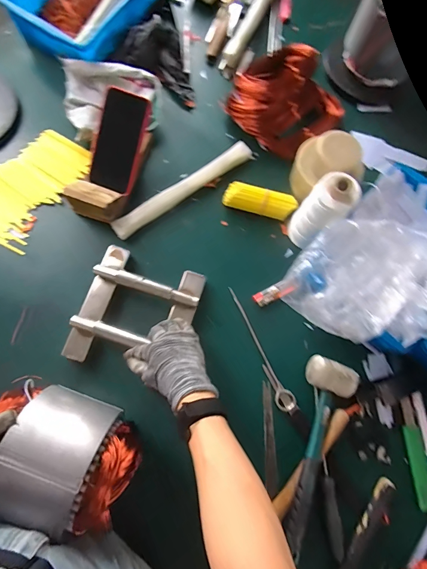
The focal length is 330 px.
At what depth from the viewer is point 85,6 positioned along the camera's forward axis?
2.160 feet

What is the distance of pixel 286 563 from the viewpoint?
0.859ft

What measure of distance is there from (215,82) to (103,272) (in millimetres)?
487

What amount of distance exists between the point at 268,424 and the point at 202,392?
0.186m

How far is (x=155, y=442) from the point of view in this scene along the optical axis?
0.581 m

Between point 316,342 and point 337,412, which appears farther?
point 316,342

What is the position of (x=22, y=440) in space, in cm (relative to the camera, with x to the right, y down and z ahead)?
(-21.4, 17.5, 37.3)

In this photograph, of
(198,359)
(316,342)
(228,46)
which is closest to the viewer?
(198,359)

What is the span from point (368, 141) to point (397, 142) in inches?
3.71

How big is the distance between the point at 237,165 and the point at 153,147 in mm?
174

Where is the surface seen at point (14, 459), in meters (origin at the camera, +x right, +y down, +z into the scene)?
(-0.219, 0.193, 0.365)

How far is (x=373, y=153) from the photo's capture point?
2.239 ft

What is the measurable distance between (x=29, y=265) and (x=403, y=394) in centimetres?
65.2

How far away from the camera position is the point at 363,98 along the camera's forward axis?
0.729 m

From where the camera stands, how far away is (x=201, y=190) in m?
0.635

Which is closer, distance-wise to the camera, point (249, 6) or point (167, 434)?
point (167, 434)

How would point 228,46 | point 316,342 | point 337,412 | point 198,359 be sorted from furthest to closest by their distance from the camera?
point 228,46 → point 316,342 → point 337,412 → point 198,359

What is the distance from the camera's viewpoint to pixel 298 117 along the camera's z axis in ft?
2.148

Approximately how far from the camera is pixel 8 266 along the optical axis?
57.6 cm

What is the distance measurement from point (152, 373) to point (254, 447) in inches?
8.30

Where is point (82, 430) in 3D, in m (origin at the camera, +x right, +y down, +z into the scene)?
(-0.156, 0.173, 0.395)

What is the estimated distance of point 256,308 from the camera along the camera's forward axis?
583 millimetres
